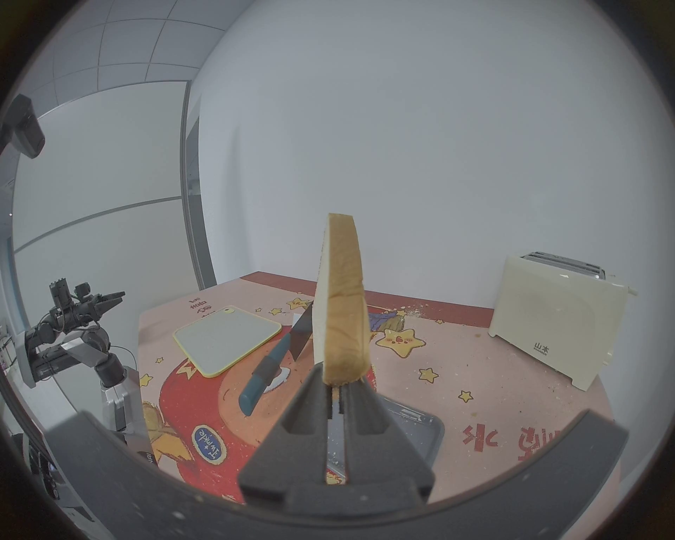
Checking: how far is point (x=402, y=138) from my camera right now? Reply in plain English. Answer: The distance from the camera to point (x=402, y=138) is 38.7 centimetres.
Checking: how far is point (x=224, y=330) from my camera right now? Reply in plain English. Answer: The distance from the camera to point (x=224, y=330) is 38.4 centimetres.
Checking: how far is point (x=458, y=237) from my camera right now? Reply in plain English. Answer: The distance from the camera to point (x=458, y=237) is 37.9 centimetres.
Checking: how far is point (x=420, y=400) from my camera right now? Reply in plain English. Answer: The distance from the camera to point (x=420, y=400) is 19.2 centimetres.
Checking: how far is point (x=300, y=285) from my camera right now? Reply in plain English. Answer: The distance from the camera to point (x=300, y=285) is 66.5 centimetres.
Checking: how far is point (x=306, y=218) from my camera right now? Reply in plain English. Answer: The distance from the camera to point (x=306, y=218) is 63.5 centimetres.
